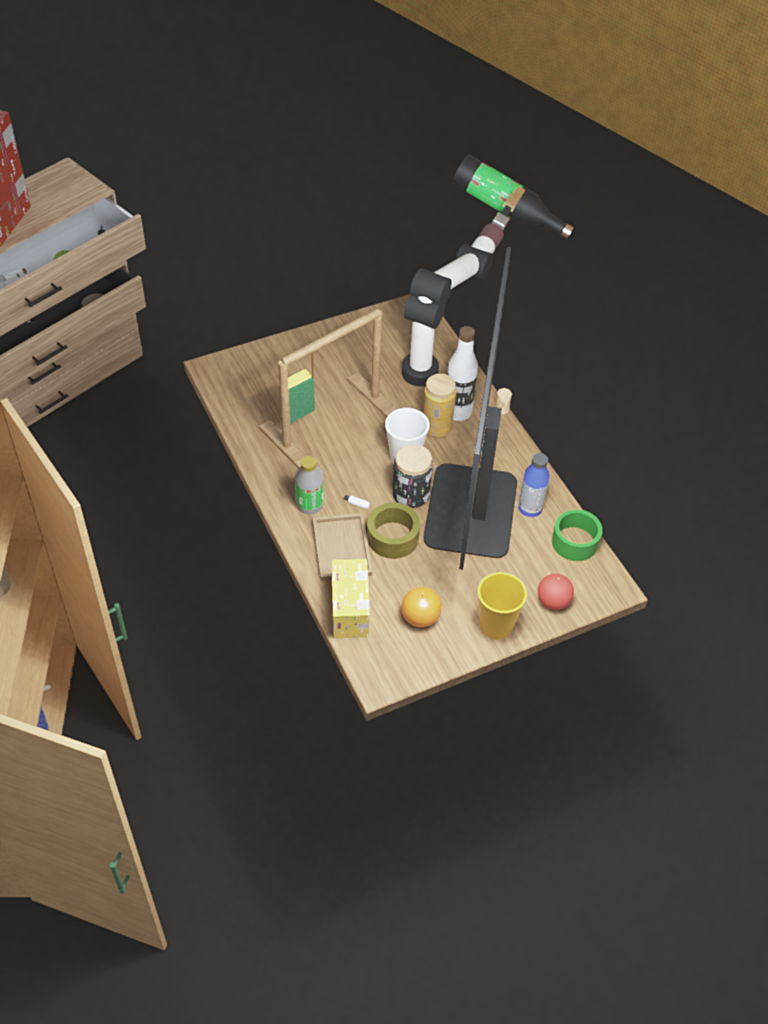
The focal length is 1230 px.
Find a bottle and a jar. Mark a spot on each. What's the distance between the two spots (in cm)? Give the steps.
Bottle: at (464, 374), depth ≈ 250.8 cm
Jar: at (439, 404), depth ≈ 250.1 cm
Difference in the image plane ≈ 8.1 cm
Depth difference = 250.8 - 250.1 = 0.7 cm
Straight-line distance = √(difference in the image plane² + depth difference²) = √(8.1² + 0.7²) = 8.1 cm
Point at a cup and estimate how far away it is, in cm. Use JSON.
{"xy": [405, 429], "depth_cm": 253.0}
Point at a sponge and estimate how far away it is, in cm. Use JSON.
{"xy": [301, 395], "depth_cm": 246.5}
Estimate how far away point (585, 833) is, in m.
2.996
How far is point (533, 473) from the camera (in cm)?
236.9
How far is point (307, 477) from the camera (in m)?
2.371
